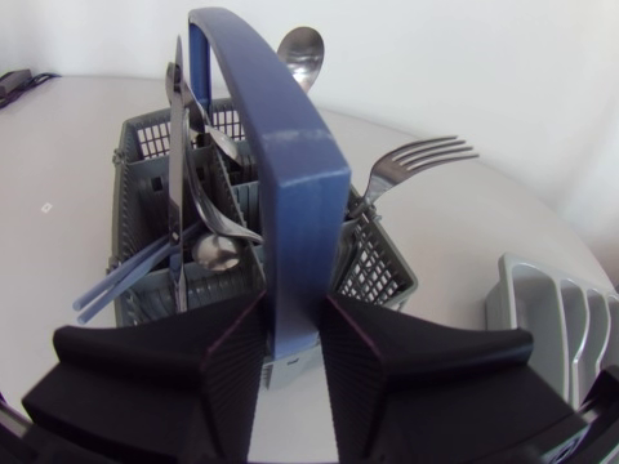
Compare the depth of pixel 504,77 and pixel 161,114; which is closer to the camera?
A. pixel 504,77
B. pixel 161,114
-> B. pixel 161,114
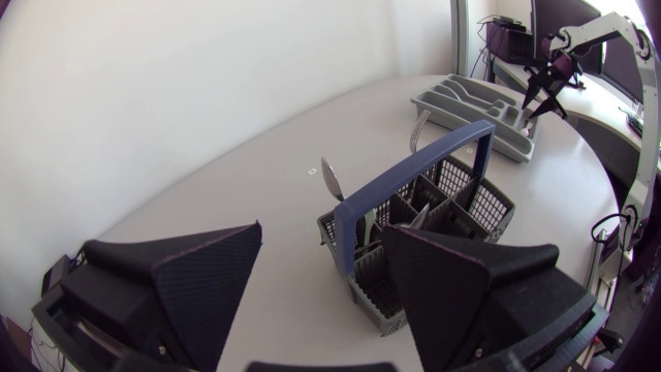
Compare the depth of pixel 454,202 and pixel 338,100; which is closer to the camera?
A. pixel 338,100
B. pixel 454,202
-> B. pixel 454,202
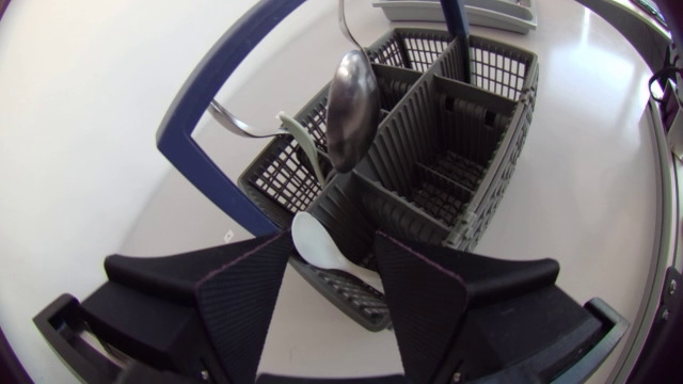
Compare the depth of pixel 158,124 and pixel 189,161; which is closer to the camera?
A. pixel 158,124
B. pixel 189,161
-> B. pixel 189,161
